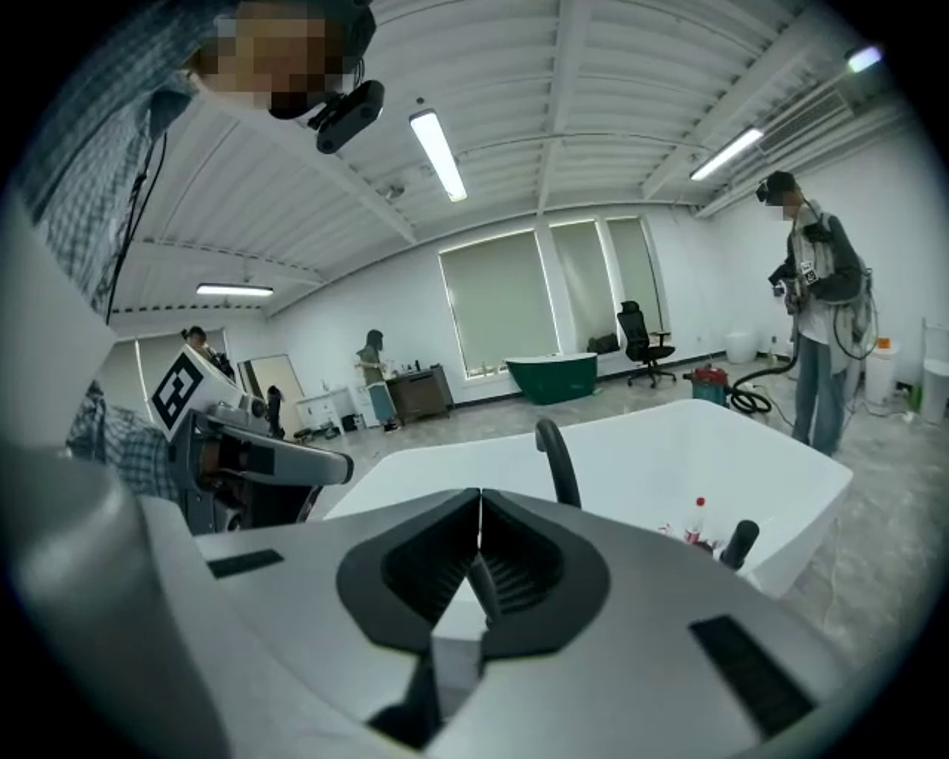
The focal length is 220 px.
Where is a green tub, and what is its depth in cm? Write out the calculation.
Position in the image: (552, 374)
Opposite edges: (516, 382), (596, 377)
Apparent size = √((596 − 516)² + (382 − 377)²) = 80 px
True size ≈ 108.0 cm
Depth = focal length × true size ÷ apparent size = 220 × 108.0 ÷ 80 = 297.0 cm
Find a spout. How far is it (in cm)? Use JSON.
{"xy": [558, 458], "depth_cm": 22.4}
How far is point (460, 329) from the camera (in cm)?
350.7
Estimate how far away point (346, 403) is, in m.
3.73
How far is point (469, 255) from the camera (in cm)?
325.6
